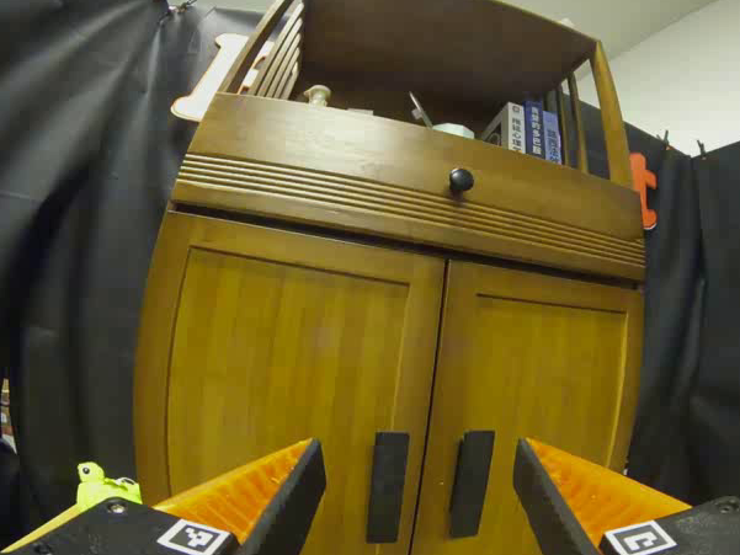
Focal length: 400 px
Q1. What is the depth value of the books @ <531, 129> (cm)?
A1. approx. 66 cm

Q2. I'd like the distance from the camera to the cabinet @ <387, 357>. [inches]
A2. approx. 14 in

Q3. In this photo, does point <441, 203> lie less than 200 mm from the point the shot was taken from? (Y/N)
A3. N

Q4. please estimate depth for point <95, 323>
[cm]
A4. approx. 64 cm

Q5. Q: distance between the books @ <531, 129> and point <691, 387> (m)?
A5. approx. 1.00 m

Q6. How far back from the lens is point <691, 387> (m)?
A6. approx. 0.86 m

